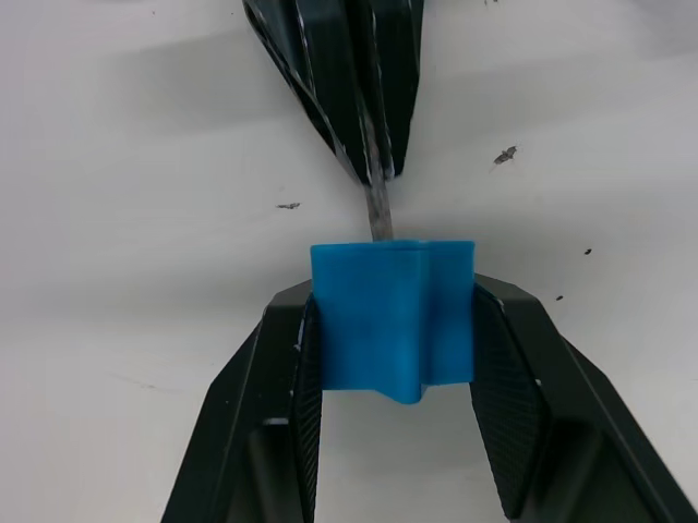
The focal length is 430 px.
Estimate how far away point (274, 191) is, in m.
0.11
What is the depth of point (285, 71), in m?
0.10
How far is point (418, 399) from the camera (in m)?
0.08
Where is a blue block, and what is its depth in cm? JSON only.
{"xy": [394, 316], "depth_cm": 7.9}
